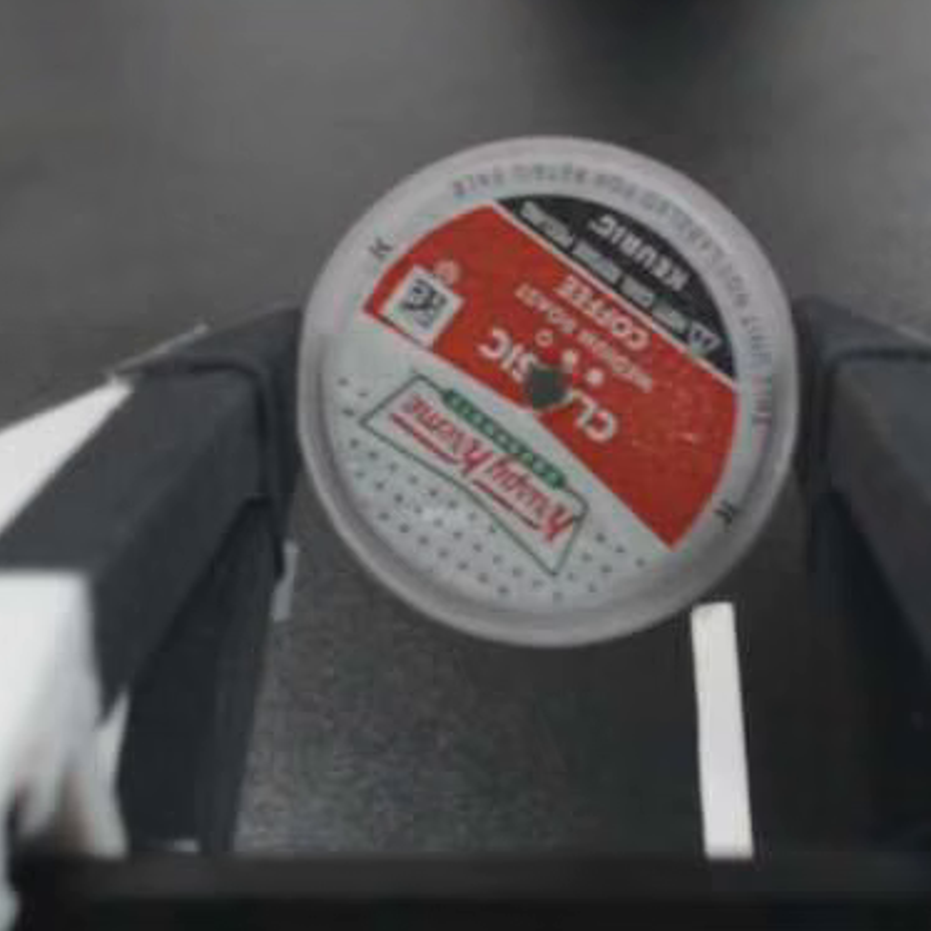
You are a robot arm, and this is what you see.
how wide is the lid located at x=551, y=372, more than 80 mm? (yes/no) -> No
